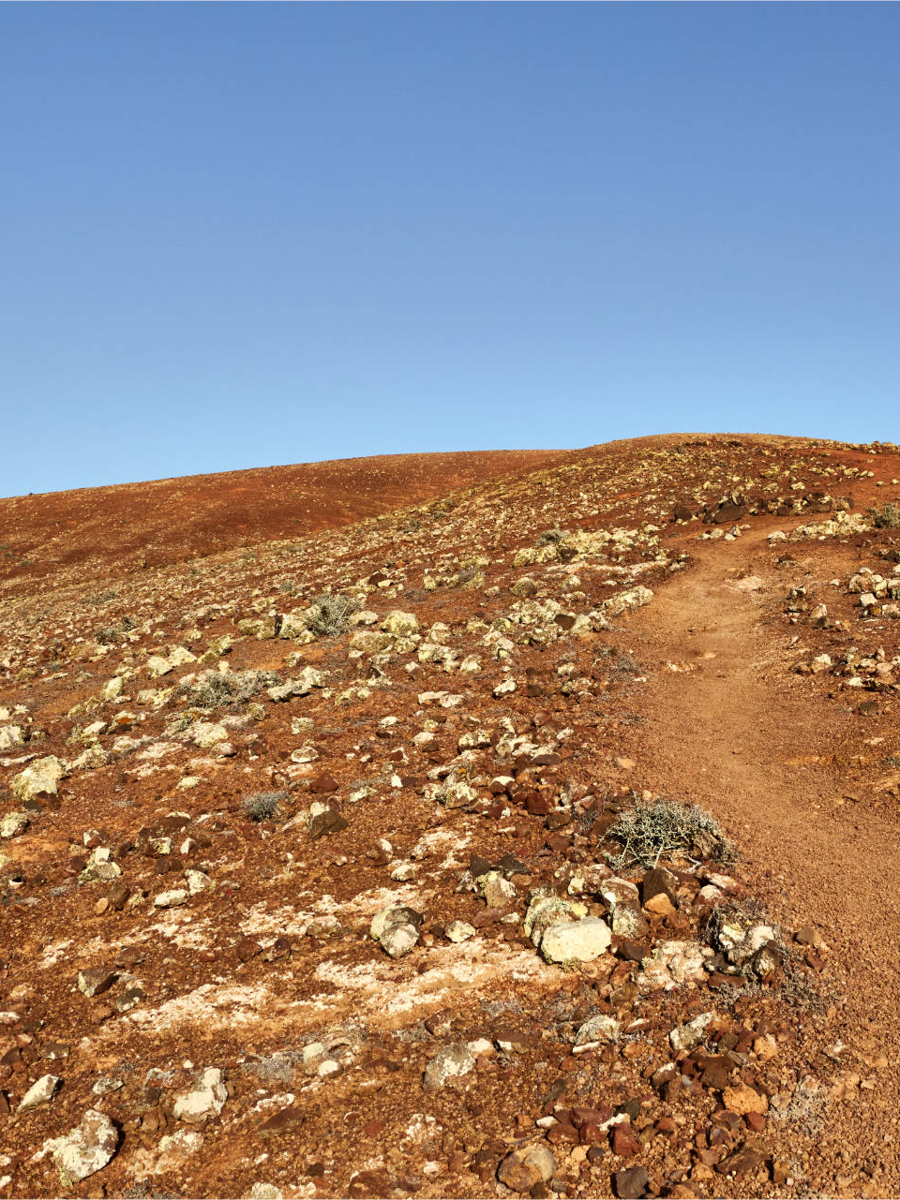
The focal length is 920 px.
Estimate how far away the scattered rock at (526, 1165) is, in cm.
405.5
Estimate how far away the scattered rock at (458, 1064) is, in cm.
468.4
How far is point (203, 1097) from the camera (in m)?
4.441
